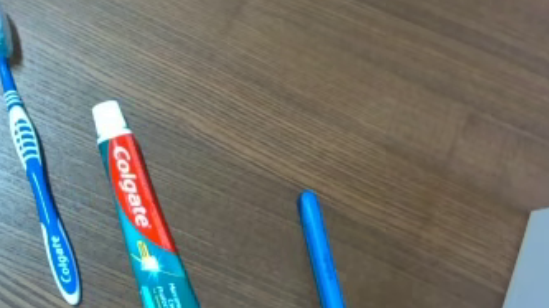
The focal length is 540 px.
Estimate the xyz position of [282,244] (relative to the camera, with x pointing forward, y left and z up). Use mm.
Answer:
(321, -3, -53)

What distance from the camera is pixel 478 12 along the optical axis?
0.40 m

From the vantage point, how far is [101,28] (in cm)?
32.7

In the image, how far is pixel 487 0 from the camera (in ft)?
1.33

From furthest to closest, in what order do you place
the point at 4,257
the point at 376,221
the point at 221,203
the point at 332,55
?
the point at 332,55
the point at 376,221
the point at 221,203
the point at 4,257

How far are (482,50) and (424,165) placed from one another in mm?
96

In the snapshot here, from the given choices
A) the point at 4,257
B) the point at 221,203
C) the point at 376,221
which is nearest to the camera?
the point at 4,257

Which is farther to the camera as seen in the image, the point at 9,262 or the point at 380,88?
the point at 380,88

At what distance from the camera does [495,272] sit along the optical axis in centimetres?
35.1

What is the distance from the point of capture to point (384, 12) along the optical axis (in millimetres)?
382

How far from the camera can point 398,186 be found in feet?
1.15

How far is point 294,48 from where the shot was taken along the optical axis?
358 mm

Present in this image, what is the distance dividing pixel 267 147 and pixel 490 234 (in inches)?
5.80

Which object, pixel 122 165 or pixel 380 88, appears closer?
pixel 122 165

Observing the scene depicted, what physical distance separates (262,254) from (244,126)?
0.259 feet

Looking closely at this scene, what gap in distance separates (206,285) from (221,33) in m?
0.16

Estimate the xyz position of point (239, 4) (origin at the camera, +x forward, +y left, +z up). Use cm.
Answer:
(35.6, 2.4, 9.9)

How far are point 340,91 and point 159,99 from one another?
0.12 m

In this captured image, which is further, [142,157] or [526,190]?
[526,190]

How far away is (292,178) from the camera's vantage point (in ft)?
1.09

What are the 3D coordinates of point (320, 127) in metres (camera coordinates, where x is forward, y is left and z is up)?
(0.347, -0.027, 0.017)

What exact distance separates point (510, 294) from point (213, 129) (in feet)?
0.66

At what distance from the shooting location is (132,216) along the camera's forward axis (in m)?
0.29
